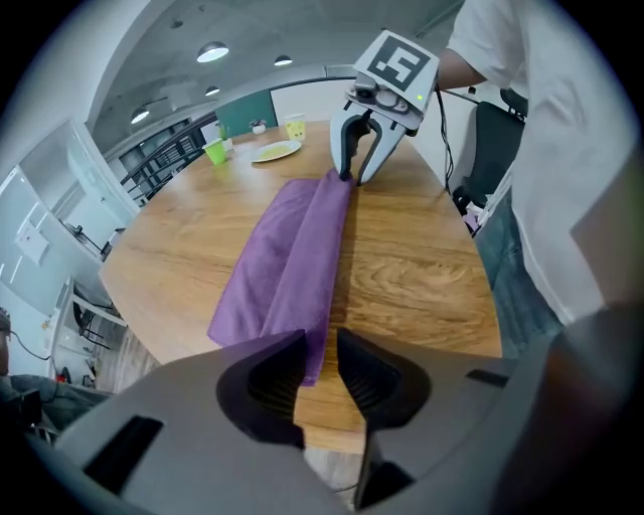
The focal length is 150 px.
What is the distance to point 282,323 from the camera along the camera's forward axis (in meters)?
0.12

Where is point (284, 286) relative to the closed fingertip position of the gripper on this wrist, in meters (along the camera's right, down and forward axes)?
(-0.041, -0.025, 0.025)

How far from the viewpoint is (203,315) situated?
0.14 m

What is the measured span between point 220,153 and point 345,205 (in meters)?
0.52

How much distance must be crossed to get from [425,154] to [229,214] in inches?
39.62

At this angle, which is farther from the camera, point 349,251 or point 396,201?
point 396,201

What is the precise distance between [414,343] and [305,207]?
205mm

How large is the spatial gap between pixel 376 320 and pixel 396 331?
0.02m

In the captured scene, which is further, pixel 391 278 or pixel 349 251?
pixel 349 251

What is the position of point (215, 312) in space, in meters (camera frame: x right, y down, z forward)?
(-0.112, 0.061, 0.138)

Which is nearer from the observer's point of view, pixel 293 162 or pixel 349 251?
pixel 349 251

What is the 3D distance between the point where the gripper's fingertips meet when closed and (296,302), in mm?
34

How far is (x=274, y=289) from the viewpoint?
14.7 centimetres

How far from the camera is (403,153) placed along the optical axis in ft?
1.05

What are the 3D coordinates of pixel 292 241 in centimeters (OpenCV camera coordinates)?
(-3.4, -1.6, 17.8)

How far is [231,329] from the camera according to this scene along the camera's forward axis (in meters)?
0.13

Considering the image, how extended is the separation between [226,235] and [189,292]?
9.4 cm

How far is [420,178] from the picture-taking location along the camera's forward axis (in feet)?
0.80

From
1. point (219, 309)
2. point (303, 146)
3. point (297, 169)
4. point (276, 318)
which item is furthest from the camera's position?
point (303, 146)

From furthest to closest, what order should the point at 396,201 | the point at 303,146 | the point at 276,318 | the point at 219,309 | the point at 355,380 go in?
1. the point at 303,146
2. the point at 396,201
3. the point at 219,309
4. the point at 276,318
5. the point at 355,380

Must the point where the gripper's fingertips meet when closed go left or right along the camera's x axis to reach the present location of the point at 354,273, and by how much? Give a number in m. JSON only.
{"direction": "right", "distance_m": 0.027}

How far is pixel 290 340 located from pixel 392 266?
12.3 centimetres

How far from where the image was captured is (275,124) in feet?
2.21

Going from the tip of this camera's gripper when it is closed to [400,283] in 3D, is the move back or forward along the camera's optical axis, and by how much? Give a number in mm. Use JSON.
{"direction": "forward", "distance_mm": 28}

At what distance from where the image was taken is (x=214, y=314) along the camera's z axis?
13.6cm

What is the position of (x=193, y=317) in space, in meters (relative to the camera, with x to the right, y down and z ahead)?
(-0.144, 0.070, 0.135)

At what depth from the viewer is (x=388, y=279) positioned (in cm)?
14.2
